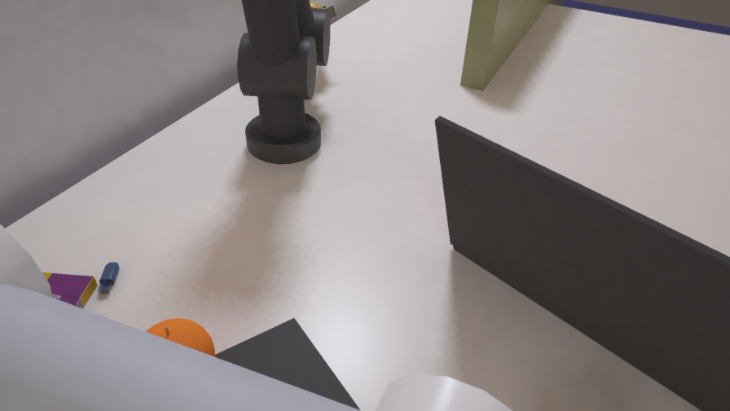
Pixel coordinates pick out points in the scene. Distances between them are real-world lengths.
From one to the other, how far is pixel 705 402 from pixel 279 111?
0.639 m

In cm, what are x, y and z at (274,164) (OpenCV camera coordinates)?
(-14.2, -6.4, 86.3)

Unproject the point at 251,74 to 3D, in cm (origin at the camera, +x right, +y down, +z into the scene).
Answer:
(-16.2, -18.6, 78.6)

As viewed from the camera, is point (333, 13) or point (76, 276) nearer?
point (76, 276)

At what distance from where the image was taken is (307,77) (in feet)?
2.583

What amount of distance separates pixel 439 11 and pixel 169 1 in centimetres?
75.7

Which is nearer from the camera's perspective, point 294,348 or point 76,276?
point 294,348

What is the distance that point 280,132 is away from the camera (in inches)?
33.60

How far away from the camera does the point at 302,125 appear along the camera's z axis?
87.1 centimetres

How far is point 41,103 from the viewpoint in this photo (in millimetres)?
767

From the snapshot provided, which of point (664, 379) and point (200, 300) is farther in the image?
point (200, 300)

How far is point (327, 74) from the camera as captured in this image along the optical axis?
112.4cm

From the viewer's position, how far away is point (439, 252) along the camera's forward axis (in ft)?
2.347

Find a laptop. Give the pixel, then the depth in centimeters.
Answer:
[592, 263], 51.8 centimeters

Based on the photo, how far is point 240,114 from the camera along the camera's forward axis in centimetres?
98.4

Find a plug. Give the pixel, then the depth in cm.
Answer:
[108,277], 64.6 cm

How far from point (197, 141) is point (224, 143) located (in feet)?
0.149

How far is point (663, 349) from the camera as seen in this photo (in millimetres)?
524

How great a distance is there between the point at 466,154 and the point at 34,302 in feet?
1.293
